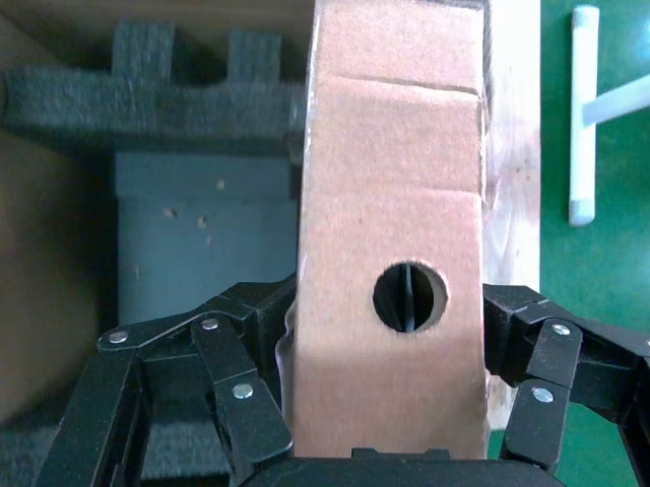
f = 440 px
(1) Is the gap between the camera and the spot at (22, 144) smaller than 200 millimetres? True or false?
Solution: False.
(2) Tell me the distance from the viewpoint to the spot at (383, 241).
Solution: 120 millimetres.
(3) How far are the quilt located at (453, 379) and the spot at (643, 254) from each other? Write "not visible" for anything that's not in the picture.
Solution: not visible
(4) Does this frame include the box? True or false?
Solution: True.
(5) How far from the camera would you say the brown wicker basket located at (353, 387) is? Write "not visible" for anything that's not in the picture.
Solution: not visible
